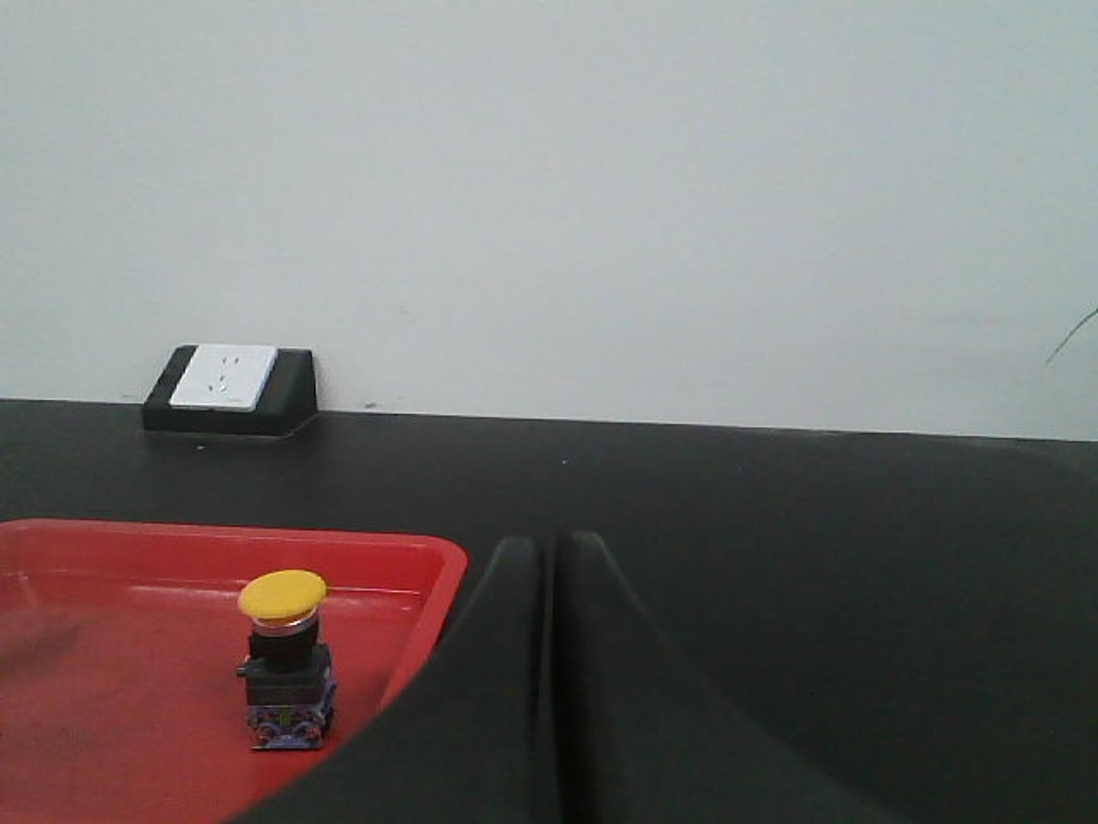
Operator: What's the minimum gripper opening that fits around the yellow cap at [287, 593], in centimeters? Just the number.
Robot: 3.8
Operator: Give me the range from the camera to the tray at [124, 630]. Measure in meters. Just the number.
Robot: 0.499
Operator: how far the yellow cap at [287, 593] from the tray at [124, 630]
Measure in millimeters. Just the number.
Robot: 174
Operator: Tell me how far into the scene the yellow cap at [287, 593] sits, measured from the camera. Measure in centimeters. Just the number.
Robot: 39.1
